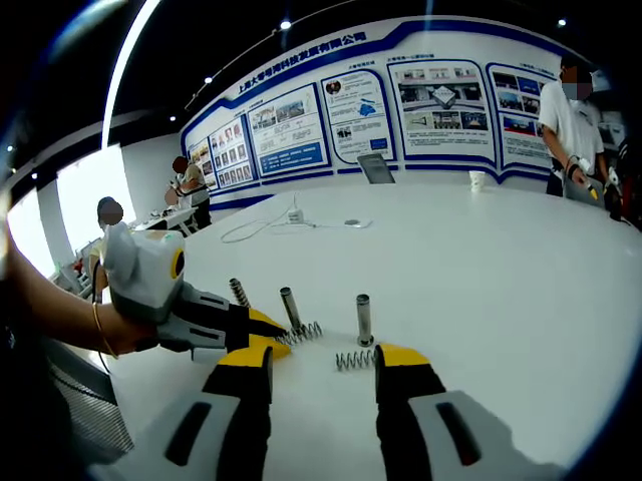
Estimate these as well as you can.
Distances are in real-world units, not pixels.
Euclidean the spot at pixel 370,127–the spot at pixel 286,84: 125 centimeters.
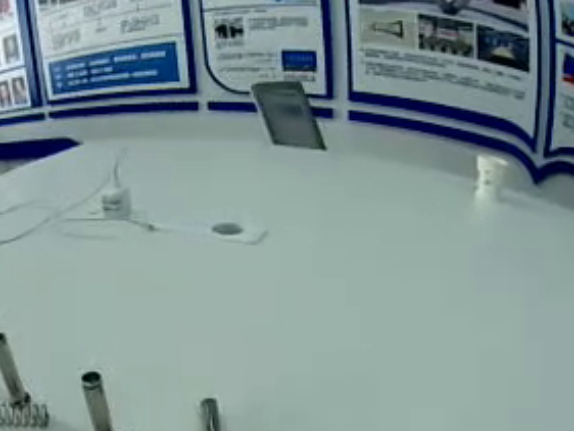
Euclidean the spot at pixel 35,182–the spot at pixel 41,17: 237 centimeters.
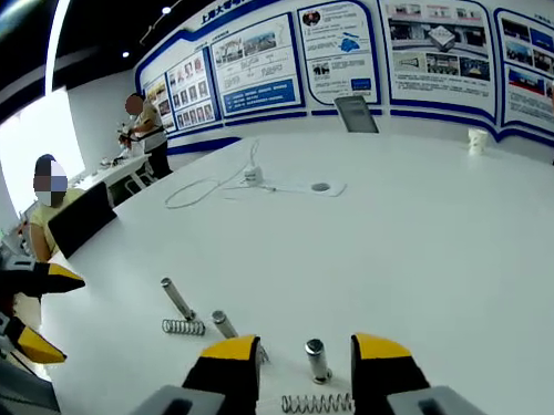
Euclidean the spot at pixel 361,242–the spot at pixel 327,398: 21 centimeters.
